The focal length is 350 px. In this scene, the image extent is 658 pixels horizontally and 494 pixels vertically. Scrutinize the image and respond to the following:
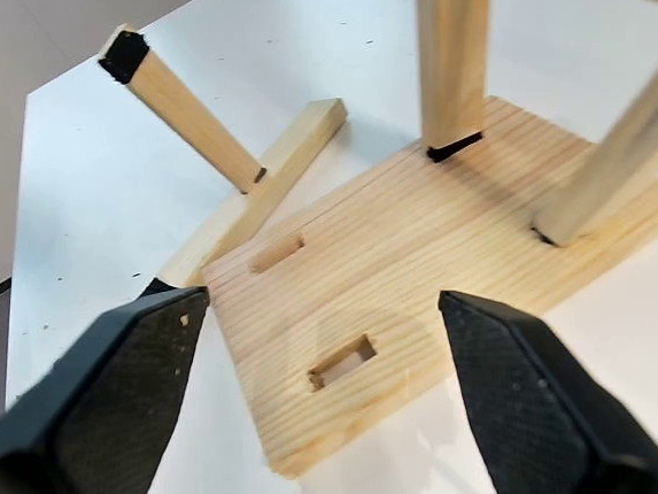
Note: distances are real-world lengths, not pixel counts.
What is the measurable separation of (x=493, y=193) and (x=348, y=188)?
89 millimetres

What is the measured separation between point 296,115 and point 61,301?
0.837 feet

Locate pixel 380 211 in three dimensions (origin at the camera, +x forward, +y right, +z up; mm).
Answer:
(215, 32, 21)

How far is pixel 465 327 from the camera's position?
88 mm

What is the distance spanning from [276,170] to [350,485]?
0.699ft

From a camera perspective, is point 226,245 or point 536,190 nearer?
point 536,190

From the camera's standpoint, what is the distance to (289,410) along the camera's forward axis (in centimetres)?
16.0

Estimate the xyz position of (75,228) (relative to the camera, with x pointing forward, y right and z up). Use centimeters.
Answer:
(34.0, -23.9, 1.7)

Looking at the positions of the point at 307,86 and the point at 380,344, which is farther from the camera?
the point at 307,86

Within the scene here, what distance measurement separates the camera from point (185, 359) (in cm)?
8.9

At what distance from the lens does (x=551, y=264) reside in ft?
0.541

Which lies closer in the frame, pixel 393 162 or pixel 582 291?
pixel 582 291

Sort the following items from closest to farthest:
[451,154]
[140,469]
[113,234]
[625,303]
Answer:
[140,469] < [625,303] < [451,154] < [113,234]

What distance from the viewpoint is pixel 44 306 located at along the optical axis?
287mm

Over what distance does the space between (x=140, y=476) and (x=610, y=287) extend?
20.6 cm

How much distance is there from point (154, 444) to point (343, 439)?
109 mm

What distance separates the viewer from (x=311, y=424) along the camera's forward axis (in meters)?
0.154

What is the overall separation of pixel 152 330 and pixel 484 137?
0.221m

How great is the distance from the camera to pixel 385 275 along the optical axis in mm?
187

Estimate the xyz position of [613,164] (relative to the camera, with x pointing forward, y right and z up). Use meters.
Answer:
(0.125, 0.102, 0.029)

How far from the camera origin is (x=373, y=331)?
17.1 centimetres

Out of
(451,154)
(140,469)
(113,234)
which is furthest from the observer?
(113,234)

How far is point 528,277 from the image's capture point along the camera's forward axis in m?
0.164
